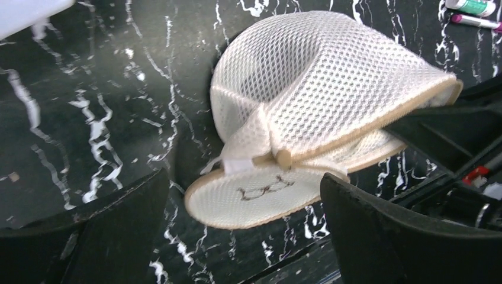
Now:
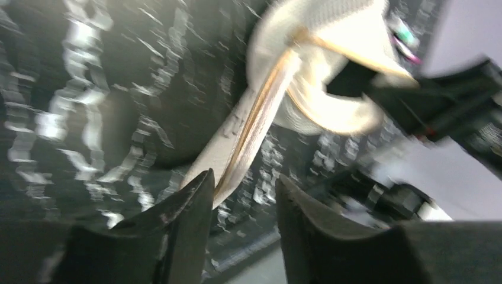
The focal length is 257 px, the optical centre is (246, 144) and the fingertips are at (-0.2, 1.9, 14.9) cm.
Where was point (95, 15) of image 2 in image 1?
[104, 114]
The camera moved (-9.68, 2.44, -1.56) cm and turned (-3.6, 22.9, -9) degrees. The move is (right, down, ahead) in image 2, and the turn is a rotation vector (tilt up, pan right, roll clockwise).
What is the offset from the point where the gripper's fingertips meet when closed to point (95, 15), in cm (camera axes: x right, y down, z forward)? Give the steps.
Match in image 1: (104, 114)
Lens distortion: small
Without the rotation = (104, 114) rotated by (3.6, -22.9, 9) degrees = (-72, 40)
Shift in x = -72 - 95 = -167 px
Pixels from centre = -72 - 246 = -318 px
Depth = (focal length * move right - pixels from centre * move ahead) / shift = (257 * (-9.68) - (-318) * (-1.56)) / (-167) = (-2487.76 - 496.08) / (-167) = -2983.84 / (-167) = 17.9 cm
Right of the camera ~ -10.7 cm
Down from the camera ~ -9.1 cm
Offset = (right, down, depth) - fingertips = (-10.7, -9.1, 17.9) - (-0.2, 1.9, 14.9) = (-10.5, -11.0, 3.0) cm
If I closed now, would that point be between the fingertips? no
